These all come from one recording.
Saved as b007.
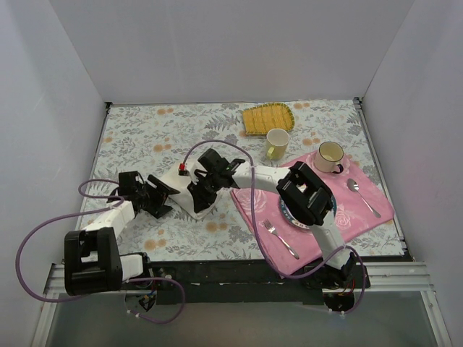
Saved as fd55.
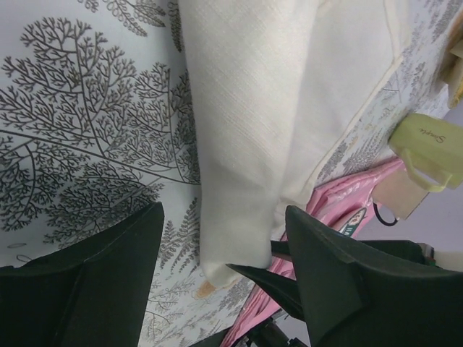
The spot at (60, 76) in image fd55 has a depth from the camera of 0.09 meters.
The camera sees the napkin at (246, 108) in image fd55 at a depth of 0.12 meters.
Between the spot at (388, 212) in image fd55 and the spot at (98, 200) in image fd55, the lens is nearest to the spot at (98, 200) in image fd55.
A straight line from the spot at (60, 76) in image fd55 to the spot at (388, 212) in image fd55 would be 0.69 meters long.
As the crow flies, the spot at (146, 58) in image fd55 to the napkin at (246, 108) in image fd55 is 0.04 meters.
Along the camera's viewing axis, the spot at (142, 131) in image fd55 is 0.12 meters out.
